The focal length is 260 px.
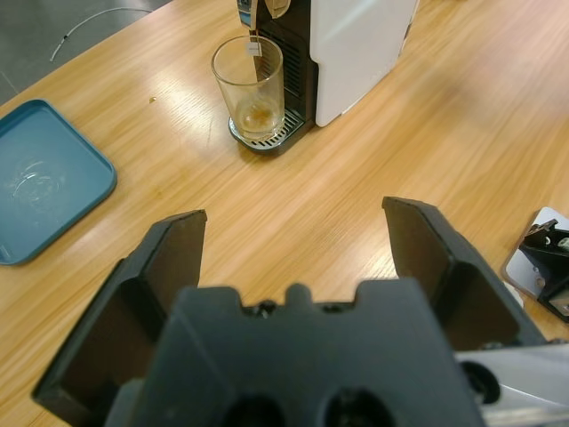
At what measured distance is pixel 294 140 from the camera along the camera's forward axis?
347 mm

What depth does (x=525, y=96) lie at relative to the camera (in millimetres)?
378

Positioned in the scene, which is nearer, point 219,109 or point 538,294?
point 538,294

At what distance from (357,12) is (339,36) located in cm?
2.7

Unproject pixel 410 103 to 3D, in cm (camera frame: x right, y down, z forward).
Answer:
(17.2, -18.2, 37.8)

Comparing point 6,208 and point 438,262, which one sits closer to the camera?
point 438,262

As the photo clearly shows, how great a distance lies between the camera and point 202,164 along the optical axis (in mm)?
346

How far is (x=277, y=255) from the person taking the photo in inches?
11.72

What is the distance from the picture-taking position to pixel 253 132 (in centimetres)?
31.3

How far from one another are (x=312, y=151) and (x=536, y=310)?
11.98 inches

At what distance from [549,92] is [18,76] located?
98.01 inches

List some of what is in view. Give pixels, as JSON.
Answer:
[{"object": "glass", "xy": [252, 100]}]

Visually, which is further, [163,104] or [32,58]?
[32,58]

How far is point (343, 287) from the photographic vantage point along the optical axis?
0.28 meters

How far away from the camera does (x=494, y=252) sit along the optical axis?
292 mm

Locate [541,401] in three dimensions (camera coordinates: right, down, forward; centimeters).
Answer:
(4.2, 2.9, 4.2)

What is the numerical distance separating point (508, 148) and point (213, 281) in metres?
0.41

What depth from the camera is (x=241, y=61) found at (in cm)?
29.0
